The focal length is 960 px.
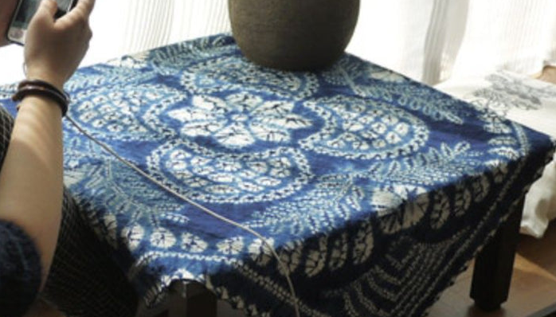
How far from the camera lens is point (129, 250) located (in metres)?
0.88

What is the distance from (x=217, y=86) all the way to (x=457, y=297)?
0.42 meters

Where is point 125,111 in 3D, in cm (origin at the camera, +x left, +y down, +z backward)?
(18, -6, -113)

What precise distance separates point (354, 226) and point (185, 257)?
0.18 metres

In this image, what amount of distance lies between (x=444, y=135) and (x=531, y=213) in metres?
0.39

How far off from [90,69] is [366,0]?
67cm

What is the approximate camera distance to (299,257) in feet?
2.96

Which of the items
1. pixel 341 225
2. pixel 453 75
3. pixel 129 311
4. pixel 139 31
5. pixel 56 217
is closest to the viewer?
pixel 56 217

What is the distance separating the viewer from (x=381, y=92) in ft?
4.04

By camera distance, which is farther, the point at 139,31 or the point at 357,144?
the point at 139,31

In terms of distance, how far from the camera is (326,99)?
1203 millimetres

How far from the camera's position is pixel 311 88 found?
1227mm

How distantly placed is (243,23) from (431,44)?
670 mm

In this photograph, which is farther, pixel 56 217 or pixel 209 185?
pixel 209 185

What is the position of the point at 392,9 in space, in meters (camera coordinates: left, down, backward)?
(-0.20, -0.27, -1.76)

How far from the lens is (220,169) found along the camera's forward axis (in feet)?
3.33

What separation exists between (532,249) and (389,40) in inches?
20.0

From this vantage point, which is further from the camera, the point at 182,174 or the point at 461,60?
the point at 461,60

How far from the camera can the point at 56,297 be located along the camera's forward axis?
1.01 metres

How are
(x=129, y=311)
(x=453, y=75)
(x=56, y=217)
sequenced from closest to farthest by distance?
(x=56, y=217), (x=129, y=311), (x=453, y=75)

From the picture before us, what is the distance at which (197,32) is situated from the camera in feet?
5.03

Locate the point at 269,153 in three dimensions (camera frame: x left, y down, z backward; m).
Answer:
(0.01, -0.01, -1.06)

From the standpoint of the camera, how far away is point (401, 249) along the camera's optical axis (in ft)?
3.33
